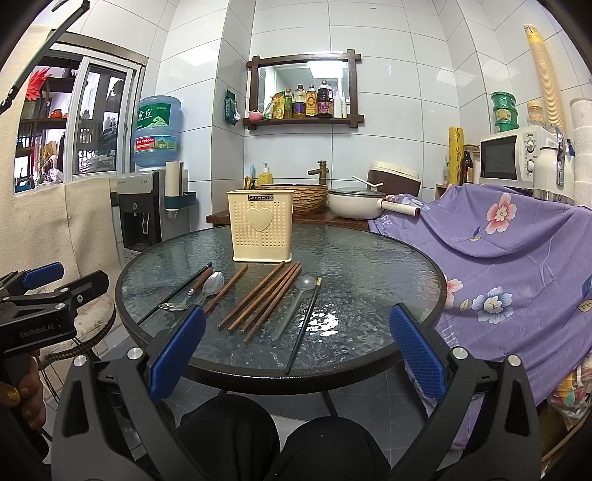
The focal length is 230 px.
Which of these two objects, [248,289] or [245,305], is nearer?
[245,305]

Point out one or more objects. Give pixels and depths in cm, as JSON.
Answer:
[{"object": "translucent grey spoon", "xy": [296, 300], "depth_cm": 35.0}]

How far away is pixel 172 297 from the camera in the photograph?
33.3 centimetres

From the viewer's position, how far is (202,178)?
1.13 meters

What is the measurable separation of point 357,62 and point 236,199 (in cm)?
138.3

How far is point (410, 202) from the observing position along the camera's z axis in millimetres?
878

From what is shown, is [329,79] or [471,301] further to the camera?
[329,79]

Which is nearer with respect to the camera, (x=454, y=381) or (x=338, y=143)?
(x=454, y=381)

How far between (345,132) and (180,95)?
3.446 feet

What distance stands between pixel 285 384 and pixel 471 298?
0.62 metres

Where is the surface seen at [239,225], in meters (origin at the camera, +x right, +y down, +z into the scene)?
(-0.123, -0.030, 0.484)

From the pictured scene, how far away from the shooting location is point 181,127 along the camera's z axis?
1080mm

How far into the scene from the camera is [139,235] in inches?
40.10

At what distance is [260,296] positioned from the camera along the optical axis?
35.0 centimetres

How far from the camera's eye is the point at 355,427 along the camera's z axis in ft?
0.84

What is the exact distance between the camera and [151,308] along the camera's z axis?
29.3cm

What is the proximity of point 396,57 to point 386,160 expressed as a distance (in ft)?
2.55

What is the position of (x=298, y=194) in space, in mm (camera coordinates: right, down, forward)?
(14, -205, 1033)
